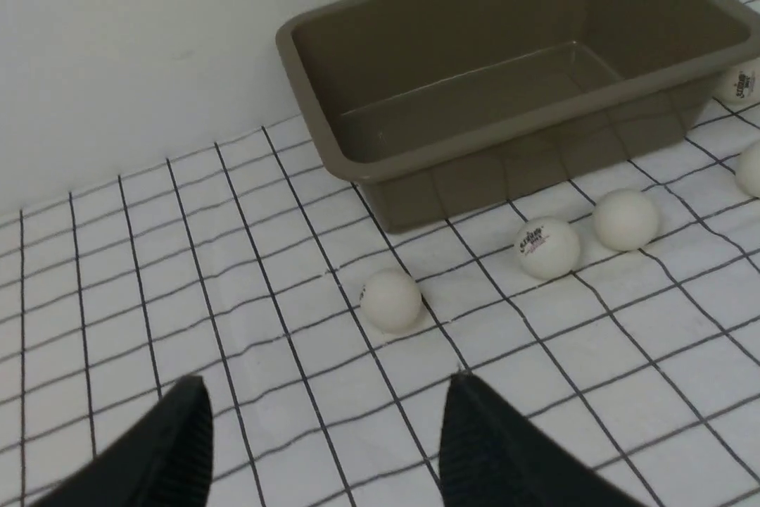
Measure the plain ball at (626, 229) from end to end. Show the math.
True size ≈ 4.0 cm
Edges: (626, 189), (626, 251)
Apparent size = 251 - 189 = 62 px
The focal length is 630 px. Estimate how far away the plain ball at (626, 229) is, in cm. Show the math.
Depth = focal length · true size / apparent size = 630 · 4.0 / 62 = 40.6 cm
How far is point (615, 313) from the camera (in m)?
0.40
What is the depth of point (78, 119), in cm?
54.9
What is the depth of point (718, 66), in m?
0.40
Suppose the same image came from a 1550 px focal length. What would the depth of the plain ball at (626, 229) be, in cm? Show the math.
Depth = focal length · true size / apparent size = 1550 · 4.0 / 62 = 100.0 cm
